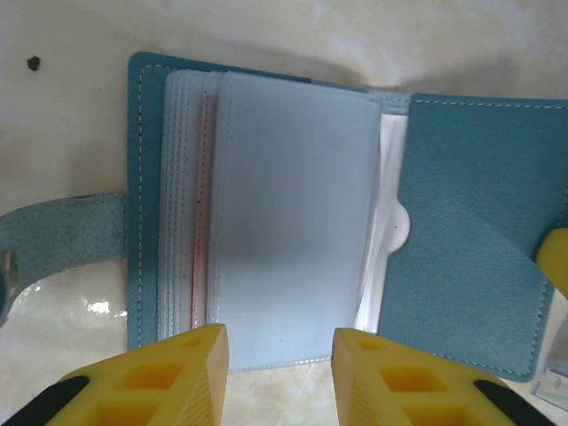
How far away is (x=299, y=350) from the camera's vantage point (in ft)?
0.419

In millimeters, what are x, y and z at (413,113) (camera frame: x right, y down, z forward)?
(50, -38, 130)

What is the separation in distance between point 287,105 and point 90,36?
0.059 meters

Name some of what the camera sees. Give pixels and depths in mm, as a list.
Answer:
- holder [461, 231]: 132 mm

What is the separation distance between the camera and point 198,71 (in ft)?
0.341

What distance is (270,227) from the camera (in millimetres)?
113

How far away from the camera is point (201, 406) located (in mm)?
67

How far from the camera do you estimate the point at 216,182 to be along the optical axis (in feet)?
0.346

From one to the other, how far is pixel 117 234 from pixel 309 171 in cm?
6.3

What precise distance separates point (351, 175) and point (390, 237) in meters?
0.036

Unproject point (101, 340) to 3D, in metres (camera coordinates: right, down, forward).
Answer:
(-0.059, 0.042, 0.117)

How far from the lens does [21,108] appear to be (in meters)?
0.096

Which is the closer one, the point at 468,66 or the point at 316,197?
the point at 316,197

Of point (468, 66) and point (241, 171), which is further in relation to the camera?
point (468, 66)

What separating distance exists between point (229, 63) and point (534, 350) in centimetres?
15.2

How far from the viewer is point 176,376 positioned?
71 millimetres

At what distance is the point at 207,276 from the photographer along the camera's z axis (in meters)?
0.112
